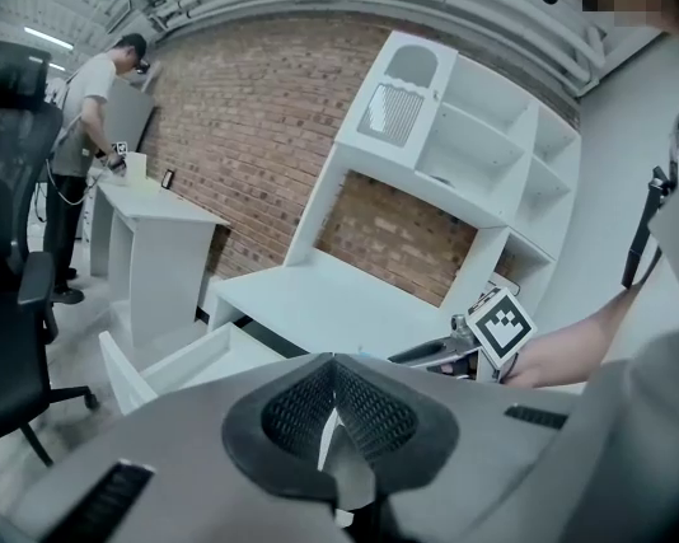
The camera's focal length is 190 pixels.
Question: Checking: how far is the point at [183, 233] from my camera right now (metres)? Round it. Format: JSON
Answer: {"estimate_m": 0.78}

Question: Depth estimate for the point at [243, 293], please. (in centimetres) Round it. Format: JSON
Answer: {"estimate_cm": 42}

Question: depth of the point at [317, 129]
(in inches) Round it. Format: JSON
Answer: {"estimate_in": 36}

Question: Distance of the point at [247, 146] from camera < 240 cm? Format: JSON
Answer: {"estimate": true}

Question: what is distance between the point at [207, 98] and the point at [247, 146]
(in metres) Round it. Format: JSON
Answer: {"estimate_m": 0.73}

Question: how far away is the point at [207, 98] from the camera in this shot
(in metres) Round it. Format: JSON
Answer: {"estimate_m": 0.99}

